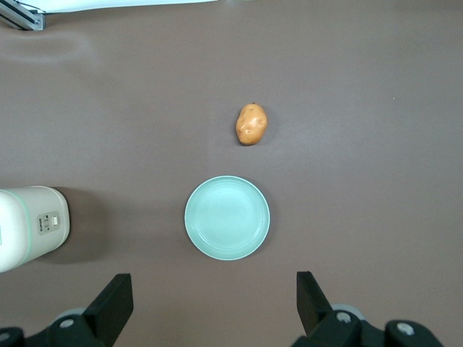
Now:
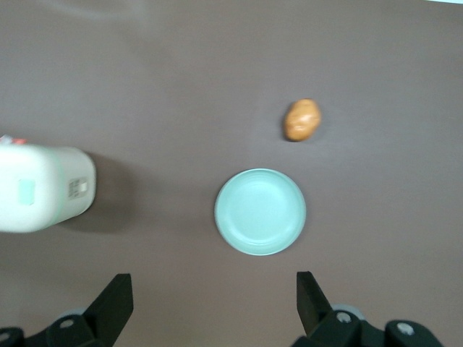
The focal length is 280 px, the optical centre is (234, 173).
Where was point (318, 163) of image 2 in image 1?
[276, 162]
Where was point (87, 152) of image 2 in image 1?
[55, 188]
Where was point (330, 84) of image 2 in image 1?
[274, 86]
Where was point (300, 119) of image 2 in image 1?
[248, 123]
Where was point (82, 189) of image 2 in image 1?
[53, 223]
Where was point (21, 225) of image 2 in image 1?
out of view
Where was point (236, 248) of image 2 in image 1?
[211, 256]
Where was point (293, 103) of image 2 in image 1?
[241, 109]
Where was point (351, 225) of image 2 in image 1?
[317, 217]
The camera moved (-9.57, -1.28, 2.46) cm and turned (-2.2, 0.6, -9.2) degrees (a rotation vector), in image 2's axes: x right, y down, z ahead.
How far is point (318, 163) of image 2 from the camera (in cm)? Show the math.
Match in image 1: (276, 162)
Lens distortion: small
With the camera's turn undone = (276, 162) rotated by (2.2, -0.6, 9.2) degrees = (275, 158)
Parallax in x = 275 − 318 = -43 px
Pixels from centre = 275 − 234 = 41 px
Depth = (focal length × move right − pixels from centre × move ahead) / parallax = (280 × (-9.57) − 41 × 2.46) / (-43) = (-2679.6 − 100.86) / (-43) = -2780.46 / (-43) = 64.7 cm
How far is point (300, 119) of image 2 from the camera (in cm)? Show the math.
Match in image 1: (248, 123)
Lens distortion: small
With the camera's turn undone = (248, 123) rotated by (2.2, -0.6, 9.2) degrees = (254, 115)
Parallax in x = 254 − 300 = -46 px
Pixels from centre = 254 − 234 = 20 px
Depth = (focal length × move right − pixels from centre × move ahead) / parallax = (280 × (-9.57) − 20 × 2.46) / (-46) = (-2679.6 − 49.2) / (-46) = -2728.8 / (-46) = 59.3 cm
